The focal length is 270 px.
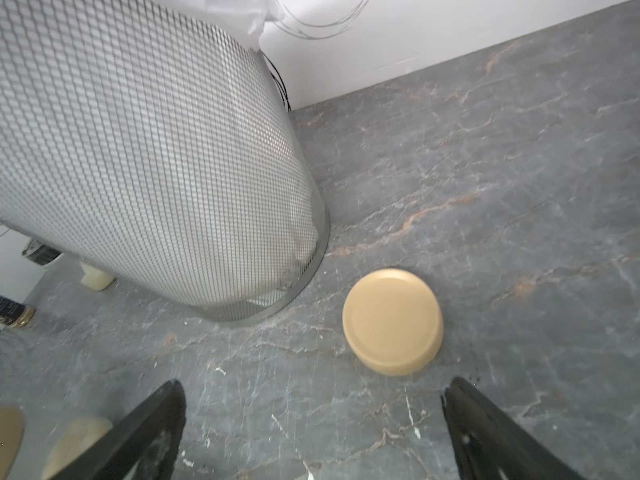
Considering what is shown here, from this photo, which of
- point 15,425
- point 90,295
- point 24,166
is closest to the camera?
point 24,166

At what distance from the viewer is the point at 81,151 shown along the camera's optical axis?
5.26 inches

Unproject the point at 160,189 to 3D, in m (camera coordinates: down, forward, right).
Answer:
(-0.029, 0.164, -0.099)

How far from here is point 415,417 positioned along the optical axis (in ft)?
0.658

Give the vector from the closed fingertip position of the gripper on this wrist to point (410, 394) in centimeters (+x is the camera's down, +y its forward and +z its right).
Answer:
(6.1, 11.5, 7.1)

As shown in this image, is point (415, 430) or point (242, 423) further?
point (242, 423)

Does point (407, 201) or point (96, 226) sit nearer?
point (96, 226)

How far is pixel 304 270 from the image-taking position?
295 millimetres

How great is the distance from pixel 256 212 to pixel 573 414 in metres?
0.249

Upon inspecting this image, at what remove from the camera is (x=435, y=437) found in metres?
0.191

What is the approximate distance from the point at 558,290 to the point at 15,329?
82.8 cm

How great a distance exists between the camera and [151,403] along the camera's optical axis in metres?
0.079

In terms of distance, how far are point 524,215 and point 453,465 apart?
0.201 metres

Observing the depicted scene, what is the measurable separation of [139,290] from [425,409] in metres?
0.422

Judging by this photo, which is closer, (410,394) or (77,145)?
(77,145)

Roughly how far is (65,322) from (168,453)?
1.744 feet

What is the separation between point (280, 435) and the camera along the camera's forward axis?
229 mm

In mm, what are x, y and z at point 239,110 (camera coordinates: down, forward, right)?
(-82, 181, -55)

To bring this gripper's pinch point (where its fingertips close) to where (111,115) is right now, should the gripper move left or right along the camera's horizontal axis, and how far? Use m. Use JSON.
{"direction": "left", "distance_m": 0.103}

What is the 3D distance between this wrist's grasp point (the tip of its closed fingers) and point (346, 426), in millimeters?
150

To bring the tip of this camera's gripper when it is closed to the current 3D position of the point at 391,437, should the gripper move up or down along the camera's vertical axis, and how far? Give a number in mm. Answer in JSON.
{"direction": "down", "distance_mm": 86}

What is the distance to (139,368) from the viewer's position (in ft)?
1.080

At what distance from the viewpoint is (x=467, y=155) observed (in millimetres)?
311

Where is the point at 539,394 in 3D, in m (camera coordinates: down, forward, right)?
(0.096, 0.182, 0.146)

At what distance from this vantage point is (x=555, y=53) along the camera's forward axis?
0.345m

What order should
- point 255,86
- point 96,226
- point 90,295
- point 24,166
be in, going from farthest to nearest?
point 90,295 > point 255,86 > point 96,226 > point 24,166

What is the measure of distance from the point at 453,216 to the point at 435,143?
0.110m
